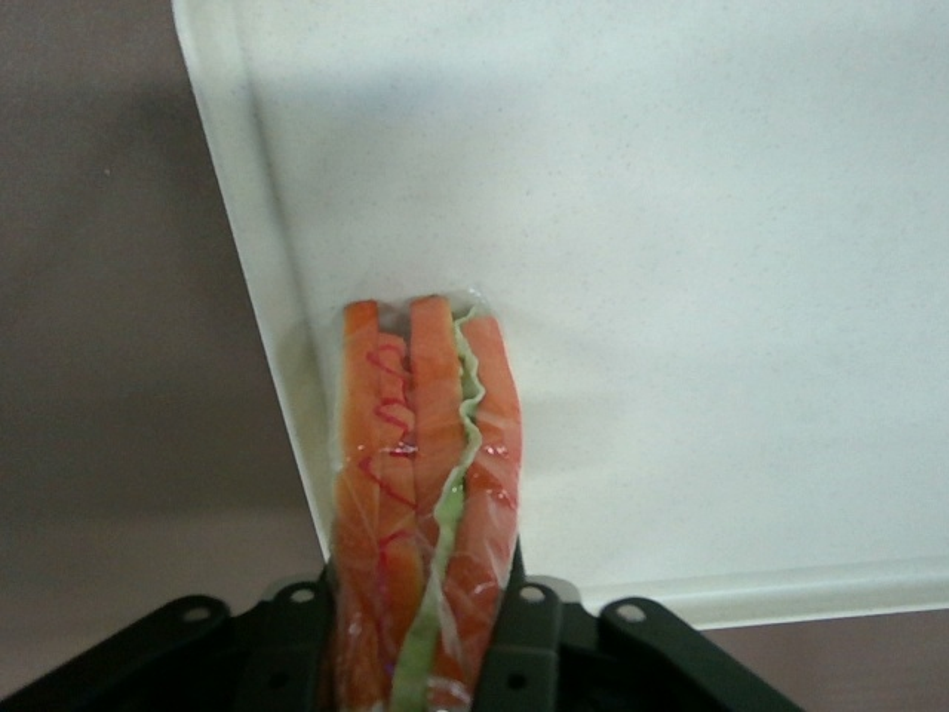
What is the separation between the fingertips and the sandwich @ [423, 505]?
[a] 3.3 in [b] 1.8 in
[b] 1.8 in
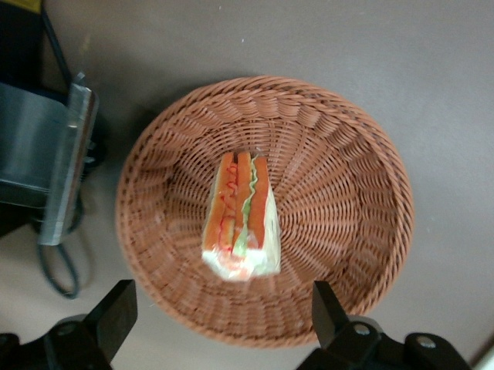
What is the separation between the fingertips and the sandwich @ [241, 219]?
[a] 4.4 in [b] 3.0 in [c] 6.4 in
[b] 3.0 in
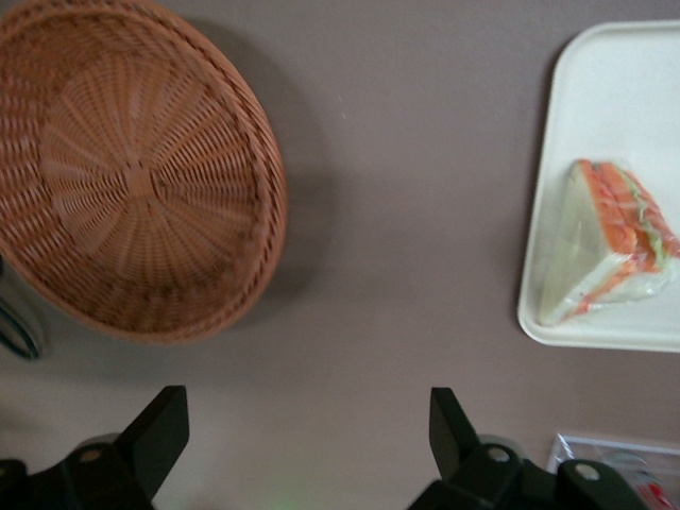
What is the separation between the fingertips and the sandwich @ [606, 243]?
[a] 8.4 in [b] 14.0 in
[a] 8.4 in
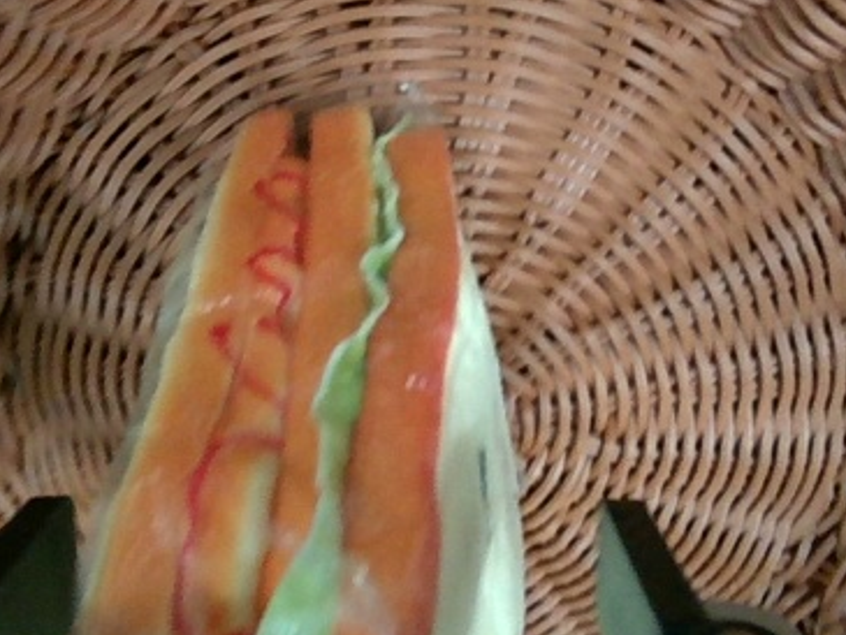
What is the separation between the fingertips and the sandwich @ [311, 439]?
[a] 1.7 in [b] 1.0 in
[a] 1.7 in
